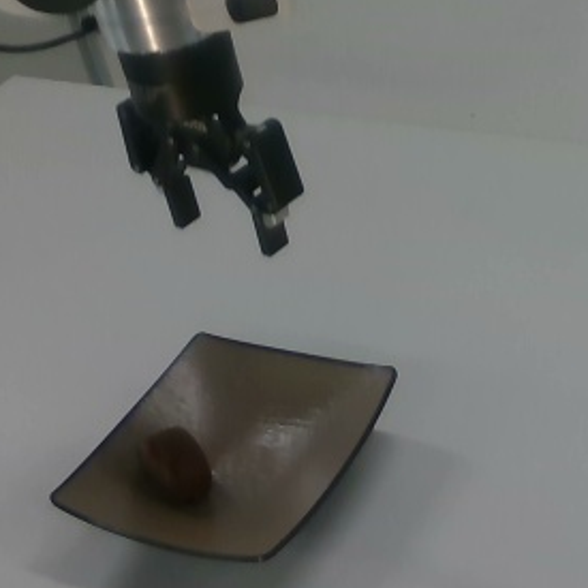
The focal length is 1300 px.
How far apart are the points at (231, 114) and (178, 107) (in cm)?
3.8
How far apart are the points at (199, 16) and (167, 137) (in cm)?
11.2
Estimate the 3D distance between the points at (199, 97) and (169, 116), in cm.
2.4
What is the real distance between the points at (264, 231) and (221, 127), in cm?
8.3
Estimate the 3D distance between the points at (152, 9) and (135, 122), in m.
0.142
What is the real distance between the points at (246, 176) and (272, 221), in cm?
3.6
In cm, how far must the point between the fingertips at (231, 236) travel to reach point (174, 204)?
5.0
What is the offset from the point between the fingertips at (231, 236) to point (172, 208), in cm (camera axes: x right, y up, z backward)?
-4.6, 2.0, -0.9
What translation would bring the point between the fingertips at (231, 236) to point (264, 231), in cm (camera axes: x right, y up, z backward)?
2.9, 0.4, 4.6
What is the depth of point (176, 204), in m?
0.958
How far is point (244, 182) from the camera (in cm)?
88.6
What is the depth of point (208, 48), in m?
0.844
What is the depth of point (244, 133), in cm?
86.3
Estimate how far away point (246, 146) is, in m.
0.854
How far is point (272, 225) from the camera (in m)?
0.898
